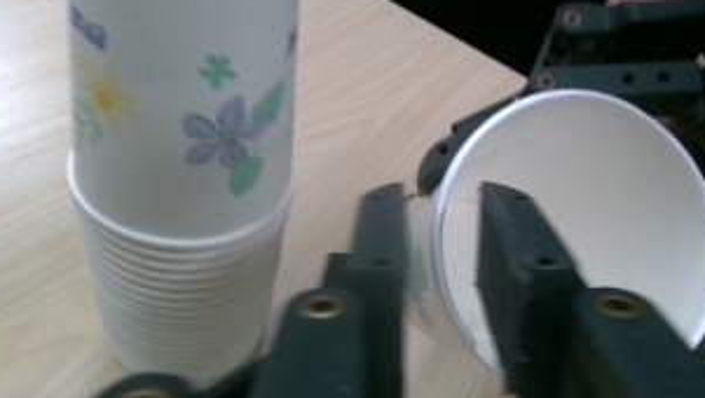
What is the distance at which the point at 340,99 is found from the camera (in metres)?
0.40

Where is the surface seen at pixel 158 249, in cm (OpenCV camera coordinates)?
(-6.0, 1.5, 16.2)

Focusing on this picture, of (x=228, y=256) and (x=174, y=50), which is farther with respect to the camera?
(x=228, y=256)

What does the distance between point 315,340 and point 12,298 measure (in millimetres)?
234

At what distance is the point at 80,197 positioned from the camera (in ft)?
0.54

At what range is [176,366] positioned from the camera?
216 millimetres

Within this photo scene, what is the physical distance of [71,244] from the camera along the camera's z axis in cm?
26.7

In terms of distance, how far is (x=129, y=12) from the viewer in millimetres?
116

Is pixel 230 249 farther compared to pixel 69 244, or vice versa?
pixel 69 244

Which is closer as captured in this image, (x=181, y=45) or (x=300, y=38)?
(x=181, y=45)

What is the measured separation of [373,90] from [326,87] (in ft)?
0.13

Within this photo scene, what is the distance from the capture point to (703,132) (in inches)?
5.70

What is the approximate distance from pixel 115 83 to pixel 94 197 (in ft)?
0.15

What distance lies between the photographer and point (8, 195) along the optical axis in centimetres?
27.9

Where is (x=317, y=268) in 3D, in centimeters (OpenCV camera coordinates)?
(-1.9, 3.9, 28.9)

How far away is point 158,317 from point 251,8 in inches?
4.76

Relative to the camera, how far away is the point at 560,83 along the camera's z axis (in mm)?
140
